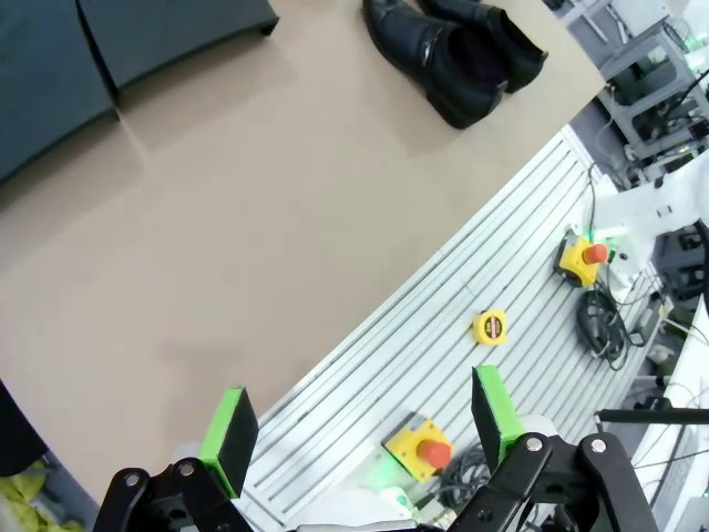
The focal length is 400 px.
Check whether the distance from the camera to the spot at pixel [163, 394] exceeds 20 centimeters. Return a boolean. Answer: True
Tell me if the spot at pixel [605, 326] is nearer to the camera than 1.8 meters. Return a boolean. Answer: True
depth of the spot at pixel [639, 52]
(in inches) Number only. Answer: 64.3
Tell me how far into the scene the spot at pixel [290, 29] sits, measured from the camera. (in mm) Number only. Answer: 491
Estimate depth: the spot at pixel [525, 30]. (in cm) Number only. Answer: 66.7
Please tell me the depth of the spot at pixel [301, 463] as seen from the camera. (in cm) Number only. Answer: 54.1
